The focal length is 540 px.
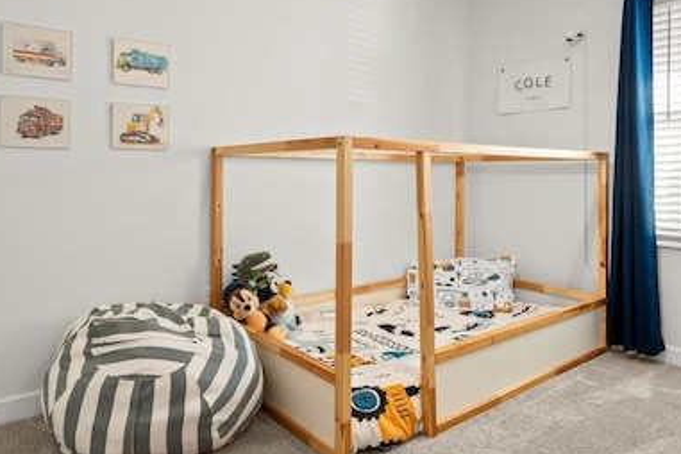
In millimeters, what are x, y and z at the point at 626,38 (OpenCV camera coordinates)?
(1526, -1016, 2879)

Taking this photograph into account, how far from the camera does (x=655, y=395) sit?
2.55 m

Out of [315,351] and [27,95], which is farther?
[315,351]

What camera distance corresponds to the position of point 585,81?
10.5 ft

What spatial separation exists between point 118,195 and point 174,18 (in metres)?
0.85

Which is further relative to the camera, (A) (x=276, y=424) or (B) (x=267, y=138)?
(B) (x=267, y=138)

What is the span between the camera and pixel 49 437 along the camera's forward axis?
2.05 meters

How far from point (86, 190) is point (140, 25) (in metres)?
0.77

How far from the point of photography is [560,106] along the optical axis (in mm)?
3338

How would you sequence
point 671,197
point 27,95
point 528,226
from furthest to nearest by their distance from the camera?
point 528,226, point 671,197, point 27,95

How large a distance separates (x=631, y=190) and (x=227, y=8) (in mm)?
2306

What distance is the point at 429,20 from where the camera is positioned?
11.6 ft

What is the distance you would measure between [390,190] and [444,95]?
0.81m

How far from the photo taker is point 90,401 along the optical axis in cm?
183

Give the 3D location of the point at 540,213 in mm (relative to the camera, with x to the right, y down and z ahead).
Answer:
(1263, -96, 3487)

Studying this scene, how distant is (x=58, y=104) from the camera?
213cm

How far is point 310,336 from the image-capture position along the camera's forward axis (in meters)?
2.65

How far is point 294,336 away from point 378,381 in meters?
0.57

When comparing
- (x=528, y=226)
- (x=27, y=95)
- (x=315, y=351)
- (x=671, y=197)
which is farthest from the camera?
(x=528, y=226)

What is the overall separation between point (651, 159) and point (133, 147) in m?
2.61

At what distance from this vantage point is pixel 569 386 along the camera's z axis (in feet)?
8.67

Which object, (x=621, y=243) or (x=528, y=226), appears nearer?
(x=621, y=243)

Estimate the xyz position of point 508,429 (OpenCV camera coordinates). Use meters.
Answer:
(0.65, 0.78, 2.21)
